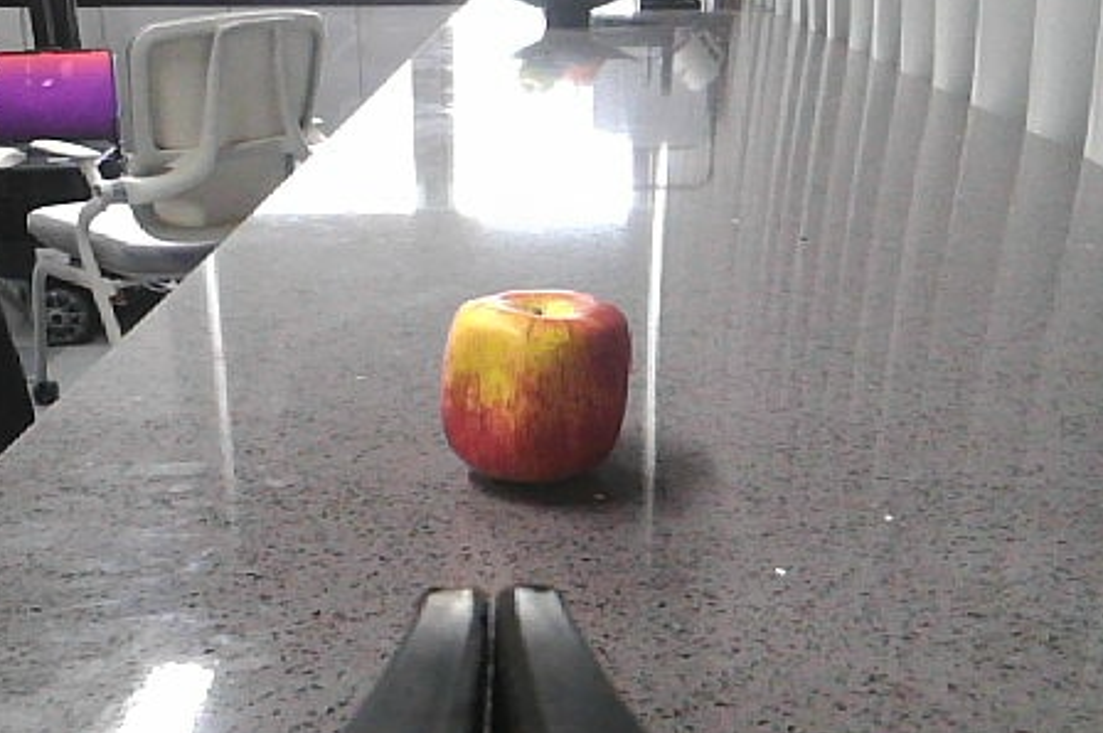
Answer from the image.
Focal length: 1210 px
Let's figure out how wide the apple at (x=535, y=367) is.
(1) 6.5 centimeters
(2) 3.6 centimeters
(3) 21.8 centimeters
(4) 11.9 centimeters
(1)
